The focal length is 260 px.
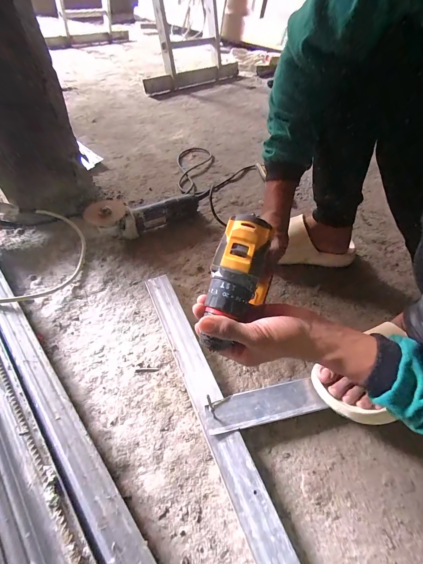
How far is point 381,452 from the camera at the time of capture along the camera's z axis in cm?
38.1

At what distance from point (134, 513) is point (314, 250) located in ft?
1.76

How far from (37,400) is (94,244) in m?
0.37

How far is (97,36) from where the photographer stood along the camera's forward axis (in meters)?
1.90

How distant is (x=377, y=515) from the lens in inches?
13.17

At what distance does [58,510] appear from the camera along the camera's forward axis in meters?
0.29

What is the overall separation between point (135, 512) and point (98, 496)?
0.06m

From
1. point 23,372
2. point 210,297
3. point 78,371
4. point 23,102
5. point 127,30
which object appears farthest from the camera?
point 127,30

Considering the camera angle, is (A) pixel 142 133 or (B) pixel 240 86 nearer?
(A) pixel 142 133

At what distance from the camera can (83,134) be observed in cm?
99.1

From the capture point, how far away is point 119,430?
0.38m

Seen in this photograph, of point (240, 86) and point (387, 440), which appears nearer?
point (387, 440)

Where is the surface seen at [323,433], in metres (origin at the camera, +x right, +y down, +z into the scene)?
(0.169, 0.228, 0.391)

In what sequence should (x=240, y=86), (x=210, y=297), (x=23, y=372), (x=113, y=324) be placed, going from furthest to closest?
(x=240, y=86) → (x=113, y=324) → (x=23, y=372) → (x=210, y=297)

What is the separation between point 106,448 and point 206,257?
404 millimetres

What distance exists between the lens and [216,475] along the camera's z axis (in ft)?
1.15

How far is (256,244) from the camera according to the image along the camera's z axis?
280 mm

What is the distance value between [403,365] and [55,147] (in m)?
0.82

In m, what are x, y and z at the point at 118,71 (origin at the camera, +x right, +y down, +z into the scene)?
(-0.524, -1.182, 1.463)

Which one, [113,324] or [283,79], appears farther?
[113,324]

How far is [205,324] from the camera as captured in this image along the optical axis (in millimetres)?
262

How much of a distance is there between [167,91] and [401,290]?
4.284 feet

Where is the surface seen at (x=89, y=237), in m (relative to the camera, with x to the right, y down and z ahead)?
(-0.296, -0.108, 0.631)
